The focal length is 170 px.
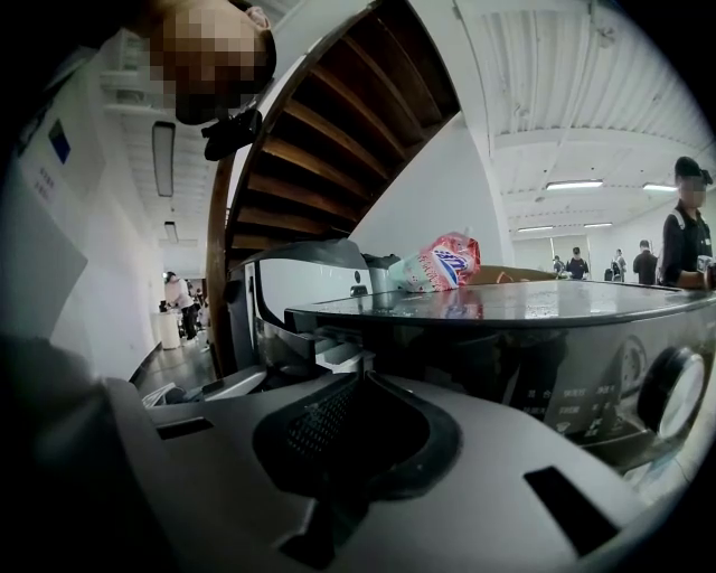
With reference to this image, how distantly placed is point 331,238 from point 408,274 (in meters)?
0.44

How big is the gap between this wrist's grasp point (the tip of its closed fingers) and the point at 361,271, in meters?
0.69

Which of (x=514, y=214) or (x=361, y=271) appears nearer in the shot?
(x=361, y=271)

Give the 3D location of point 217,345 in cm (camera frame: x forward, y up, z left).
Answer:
(116.0, -54.5, 127.4)

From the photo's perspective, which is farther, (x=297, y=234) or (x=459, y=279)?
(x=297, y=234)

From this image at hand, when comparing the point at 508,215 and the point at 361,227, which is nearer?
the point at 361,227

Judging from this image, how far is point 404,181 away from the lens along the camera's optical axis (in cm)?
158.5

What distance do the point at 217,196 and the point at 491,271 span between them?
2251 mm

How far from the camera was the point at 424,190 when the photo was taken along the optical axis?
4.911ft

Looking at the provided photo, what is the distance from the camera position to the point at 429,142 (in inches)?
54.36

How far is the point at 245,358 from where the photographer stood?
66.2 cm

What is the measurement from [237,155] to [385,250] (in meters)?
1.69

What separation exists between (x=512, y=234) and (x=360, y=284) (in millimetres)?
6686

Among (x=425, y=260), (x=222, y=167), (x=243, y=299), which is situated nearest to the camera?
(x=425, y=260)

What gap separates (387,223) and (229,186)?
164.0 cm

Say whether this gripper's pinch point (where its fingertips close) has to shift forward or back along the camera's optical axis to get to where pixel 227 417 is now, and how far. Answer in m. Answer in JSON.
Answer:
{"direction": "back", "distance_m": 0.058}

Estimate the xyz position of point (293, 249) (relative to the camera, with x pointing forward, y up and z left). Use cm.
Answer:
(56.8, 12.1, 24.7)

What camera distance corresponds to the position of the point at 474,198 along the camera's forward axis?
49.98 inches

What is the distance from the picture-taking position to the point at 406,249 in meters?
1.68

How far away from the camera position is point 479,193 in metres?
1.24

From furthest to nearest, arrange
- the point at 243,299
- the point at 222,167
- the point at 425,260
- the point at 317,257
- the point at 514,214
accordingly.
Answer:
the point at 514,214
the point at 222,167
the point at 243,299
the point at 317,257
the point at 425,260

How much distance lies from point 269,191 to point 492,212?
1856 millimetres

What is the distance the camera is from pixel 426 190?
58.44 inches

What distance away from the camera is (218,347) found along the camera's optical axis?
1163 millimetres

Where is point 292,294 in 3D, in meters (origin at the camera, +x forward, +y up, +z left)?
(0.536, -0.039, 0.235)

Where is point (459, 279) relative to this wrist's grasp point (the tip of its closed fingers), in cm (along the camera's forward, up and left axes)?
(33.2, 6.4, -27.6)

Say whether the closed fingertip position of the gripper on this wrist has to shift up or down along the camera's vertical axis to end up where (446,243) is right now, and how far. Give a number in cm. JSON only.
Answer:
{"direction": "up", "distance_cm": 16.4}
